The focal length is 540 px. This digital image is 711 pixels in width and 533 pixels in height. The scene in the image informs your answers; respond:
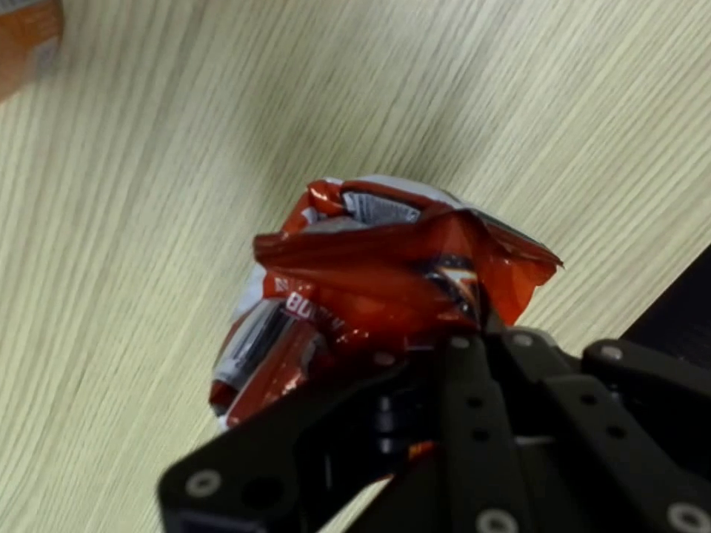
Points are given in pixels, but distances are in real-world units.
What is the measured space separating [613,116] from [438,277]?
15.3 centimetres

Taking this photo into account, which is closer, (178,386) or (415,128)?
(415,128)

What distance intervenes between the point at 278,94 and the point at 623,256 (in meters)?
0.190

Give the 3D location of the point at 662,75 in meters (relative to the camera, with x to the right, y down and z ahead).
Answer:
(0.130, -0.081, 0.228)

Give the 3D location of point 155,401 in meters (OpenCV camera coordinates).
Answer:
(-0.115, 0.078, 0.313)

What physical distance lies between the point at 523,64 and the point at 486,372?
15.9 cm

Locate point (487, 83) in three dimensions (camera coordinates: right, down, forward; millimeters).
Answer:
(55, -77, 226)

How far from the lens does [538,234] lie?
0.269 m

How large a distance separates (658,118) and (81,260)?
0.896 ft

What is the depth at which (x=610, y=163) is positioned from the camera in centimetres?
24.9

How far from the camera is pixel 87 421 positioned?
0.320 meters

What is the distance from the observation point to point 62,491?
1.156ft

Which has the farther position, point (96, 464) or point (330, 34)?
point (96, 464)

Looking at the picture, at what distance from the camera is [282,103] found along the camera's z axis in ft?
0.743

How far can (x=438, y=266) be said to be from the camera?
0.453 feet

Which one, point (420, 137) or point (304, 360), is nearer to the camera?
point (304, 360)

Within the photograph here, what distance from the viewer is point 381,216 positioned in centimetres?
15.1

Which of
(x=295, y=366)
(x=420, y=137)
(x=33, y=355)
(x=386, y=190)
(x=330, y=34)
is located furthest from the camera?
(x=33, y=355)

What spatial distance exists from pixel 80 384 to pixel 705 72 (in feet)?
1.131

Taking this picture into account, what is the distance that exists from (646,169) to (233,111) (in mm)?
189

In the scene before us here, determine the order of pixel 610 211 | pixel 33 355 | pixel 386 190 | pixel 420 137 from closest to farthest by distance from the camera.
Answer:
pixel 386 190 → pixel 420 137 → pixel 610 211 → pixel 33 355

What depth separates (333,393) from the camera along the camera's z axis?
0.355 ft

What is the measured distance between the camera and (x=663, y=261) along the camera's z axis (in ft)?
0.923
